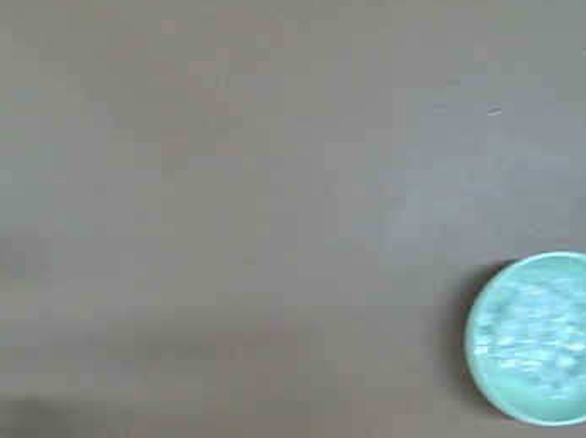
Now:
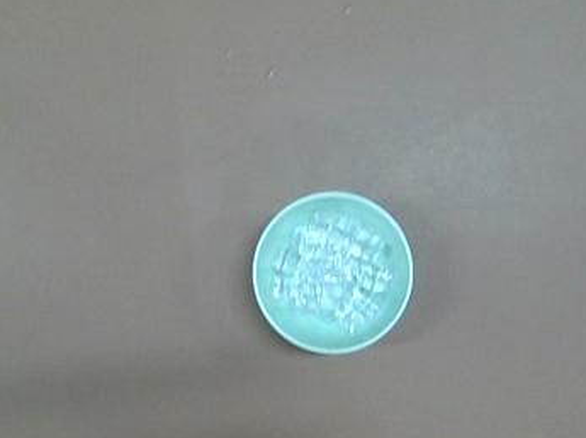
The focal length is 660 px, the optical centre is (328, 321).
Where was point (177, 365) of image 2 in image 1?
[361, 415]
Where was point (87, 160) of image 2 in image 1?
[292, 187]
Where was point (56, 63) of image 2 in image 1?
[272, 81]
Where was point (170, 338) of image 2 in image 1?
[357, 386]
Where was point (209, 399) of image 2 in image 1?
out of view
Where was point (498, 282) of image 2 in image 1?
out of view
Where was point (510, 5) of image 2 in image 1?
out of view
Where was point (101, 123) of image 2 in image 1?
[312, 148]
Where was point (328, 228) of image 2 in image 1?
[550, 287]
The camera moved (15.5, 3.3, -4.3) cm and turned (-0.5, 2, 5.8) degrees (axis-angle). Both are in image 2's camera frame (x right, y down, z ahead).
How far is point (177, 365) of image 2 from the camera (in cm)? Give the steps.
Match in image 1: (361, 415)
Lens distortion: small
Without the rotation = (361, 415) rotated by (0.5, -2, -5.8) degrees = (347, 406)
Shift in x = 347 − 177 = 170 px
Pixels from centre = 347 − 328 = 19 px
Depth = (focal length × move right − pixels from centre × move ahead) / shift = (660 × 15.5 − 19 × (-4.3)) / 170 = (10230 − (-81.7)) / 170 = 10311.7 / 170 = 60.7 cm
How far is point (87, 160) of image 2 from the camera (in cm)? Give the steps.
Match in image 1: (292, 187)
Lens distortion: small
Without the rotation = (292, 187) rotated by (0.5, -2, -5.8) degrees = (255, 186)
Shift in x = 255 − 87 = 168 px
Pixels from centre = 255 − 328 = -73 px
Depth = (focal length × move right − pixels from centre × move ahead) / shift = (660 × 15.5 − (-73) × (-4.3)) / 168 = (10230 − 313.9) / 168 = 9916.1 / 168 = 59.0 cm
